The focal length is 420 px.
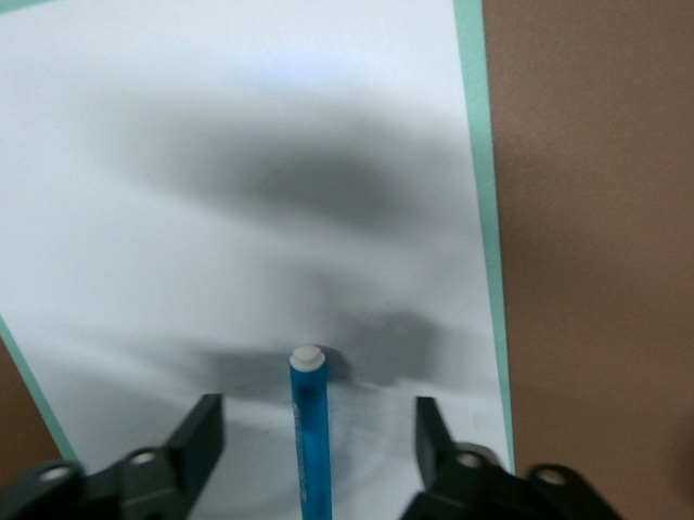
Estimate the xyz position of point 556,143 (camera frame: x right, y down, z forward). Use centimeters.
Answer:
(8.0, -4.6, 16.2)

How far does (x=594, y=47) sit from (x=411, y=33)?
2.65 inches

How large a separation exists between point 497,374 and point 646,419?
0.269 feet

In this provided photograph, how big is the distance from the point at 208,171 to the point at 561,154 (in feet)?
0.45

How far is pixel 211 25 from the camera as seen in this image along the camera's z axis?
0.15 metres

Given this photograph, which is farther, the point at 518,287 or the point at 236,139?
the point at 518,287

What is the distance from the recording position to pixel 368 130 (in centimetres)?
15.8

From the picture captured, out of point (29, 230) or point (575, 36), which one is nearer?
point (575, 36)

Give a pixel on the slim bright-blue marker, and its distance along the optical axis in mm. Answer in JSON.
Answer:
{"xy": [309, 433], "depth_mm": 187}

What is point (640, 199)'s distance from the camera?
169 millimetres

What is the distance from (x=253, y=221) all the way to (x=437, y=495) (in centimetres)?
11.8

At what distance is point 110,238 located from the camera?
172 millimetres

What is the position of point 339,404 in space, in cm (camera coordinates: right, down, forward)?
(-0.5, 6.7, 19.7)

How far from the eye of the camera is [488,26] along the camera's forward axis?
0.488ft

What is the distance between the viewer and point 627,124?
159mm

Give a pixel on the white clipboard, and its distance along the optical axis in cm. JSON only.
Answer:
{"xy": [271, 195], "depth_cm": 16.6}

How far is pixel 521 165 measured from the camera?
164mm

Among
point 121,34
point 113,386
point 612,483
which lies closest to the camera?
point 121,34

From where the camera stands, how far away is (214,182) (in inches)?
6.47
